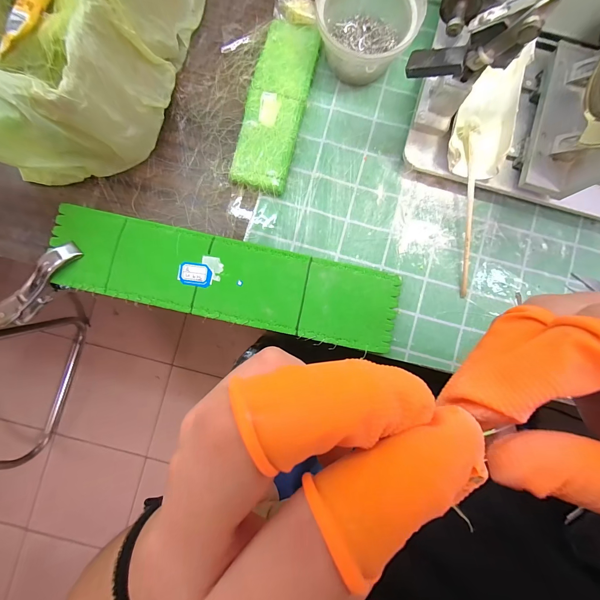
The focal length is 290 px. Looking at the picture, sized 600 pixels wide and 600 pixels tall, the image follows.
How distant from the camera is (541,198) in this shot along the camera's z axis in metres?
0.285

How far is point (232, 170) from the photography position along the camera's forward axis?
0.971 feet

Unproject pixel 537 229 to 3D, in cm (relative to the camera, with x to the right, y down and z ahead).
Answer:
(25.2, -7.5, 30.6)

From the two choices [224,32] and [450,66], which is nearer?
[450,66]

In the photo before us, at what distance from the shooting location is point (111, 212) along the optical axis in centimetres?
30.1

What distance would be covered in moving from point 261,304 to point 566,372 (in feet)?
0.766

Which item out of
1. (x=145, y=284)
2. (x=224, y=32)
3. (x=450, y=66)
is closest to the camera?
(x=450, y=66)

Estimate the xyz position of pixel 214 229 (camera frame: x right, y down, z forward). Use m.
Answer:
(-0.090, -0.074, 0.303)

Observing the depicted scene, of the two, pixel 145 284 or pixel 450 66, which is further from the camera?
pixel 145 284

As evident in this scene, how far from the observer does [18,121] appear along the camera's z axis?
0.221 meters

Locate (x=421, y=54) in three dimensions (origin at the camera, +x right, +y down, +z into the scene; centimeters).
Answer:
(9.4, -19.0, 22.3)

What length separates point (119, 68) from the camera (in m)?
0.246

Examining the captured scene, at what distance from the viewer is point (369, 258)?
302 millimetres

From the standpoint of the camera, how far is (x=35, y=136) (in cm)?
23.5

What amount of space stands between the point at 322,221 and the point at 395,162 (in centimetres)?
10.2

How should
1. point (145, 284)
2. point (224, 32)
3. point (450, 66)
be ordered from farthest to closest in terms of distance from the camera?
point (224, 32) → point (145, 284) → point (450, 66)

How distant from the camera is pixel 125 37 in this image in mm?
247

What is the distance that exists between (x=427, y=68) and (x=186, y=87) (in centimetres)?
24.7

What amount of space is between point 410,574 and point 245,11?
547 millimetres

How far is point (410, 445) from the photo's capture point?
70mm

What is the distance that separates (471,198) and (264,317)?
0.769 feet

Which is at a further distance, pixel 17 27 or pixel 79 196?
pixel 79 196

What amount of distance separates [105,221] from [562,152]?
43.5cm
